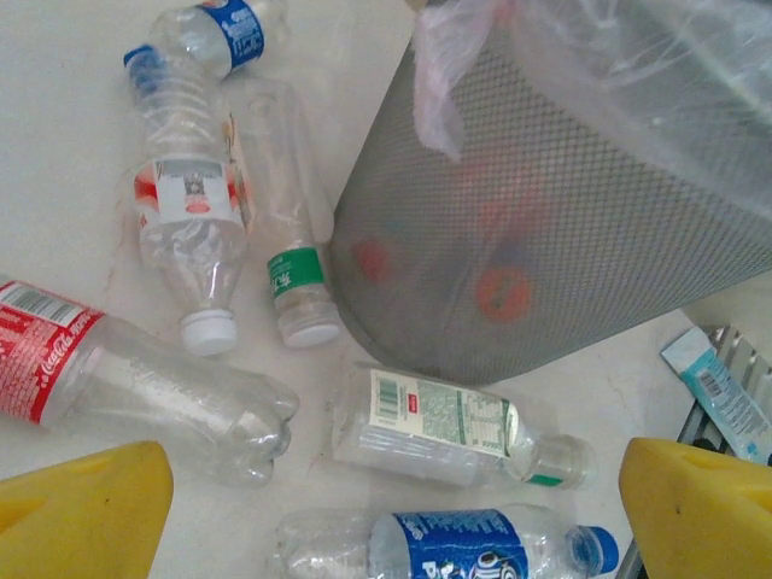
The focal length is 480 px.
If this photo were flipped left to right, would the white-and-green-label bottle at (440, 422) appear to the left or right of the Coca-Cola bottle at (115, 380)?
left

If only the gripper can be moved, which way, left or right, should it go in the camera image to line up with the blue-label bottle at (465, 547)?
right

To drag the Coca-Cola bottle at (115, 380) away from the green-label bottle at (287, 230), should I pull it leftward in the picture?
yes

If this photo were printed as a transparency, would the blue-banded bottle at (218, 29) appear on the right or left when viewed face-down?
right

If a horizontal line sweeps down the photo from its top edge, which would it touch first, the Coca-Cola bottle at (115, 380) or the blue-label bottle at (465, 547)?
the Coca-Cola bottle

